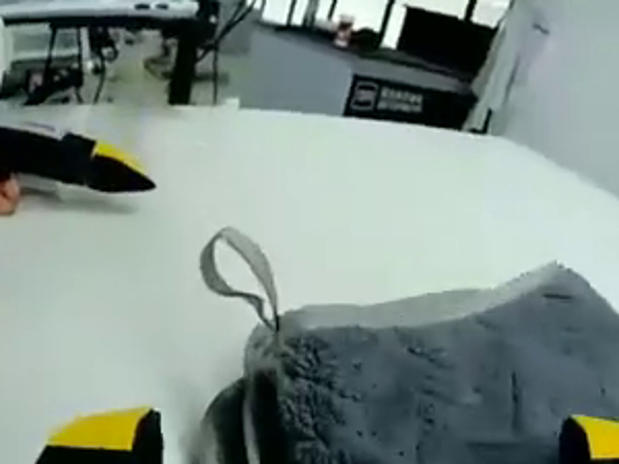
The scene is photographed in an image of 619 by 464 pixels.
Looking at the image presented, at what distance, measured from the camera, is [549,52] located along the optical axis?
2112mm

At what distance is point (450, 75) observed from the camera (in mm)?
2296

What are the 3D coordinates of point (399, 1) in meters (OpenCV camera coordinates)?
(0.860, -2.319, 3.883)

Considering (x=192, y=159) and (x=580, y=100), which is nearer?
(x=192, y=159)

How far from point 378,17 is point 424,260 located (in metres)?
4.506

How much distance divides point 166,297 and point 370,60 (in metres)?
2.005

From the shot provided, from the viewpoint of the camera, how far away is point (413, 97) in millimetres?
2223

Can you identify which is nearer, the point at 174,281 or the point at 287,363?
the point at 287,363

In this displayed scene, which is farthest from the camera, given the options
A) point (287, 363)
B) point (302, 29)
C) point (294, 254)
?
point (302, 29)

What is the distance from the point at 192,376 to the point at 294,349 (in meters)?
0.087

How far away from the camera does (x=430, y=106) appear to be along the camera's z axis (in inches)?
90.18

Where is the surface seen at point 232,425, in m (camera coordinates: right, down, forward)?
(-0.027, 0.065, 0.135)

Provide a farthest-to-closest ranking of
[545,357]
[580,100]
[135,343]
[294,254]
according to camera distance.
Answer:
[580,100], [294,254], [135,343], [545,357]

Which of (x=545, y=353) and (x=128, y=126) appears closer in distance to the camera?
(x=545, y=353)

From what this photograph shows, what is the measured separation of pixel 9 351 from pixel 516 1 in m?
2.596

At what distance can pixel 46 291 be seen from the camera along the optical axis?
0.196 m

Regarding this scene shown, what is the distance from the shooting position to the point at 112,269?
22.7 cm

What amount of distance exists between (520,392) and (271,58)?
265.0 centimetres

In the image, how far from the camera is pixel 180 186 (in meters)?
0.333

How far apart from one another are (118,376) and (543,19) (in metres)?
2.685

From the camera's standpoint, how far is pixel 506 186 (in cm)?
56.4

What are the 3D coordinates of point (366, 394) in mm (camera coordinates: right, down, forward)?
(15, 44, 110)

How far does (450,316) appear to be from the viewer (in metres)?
0.152
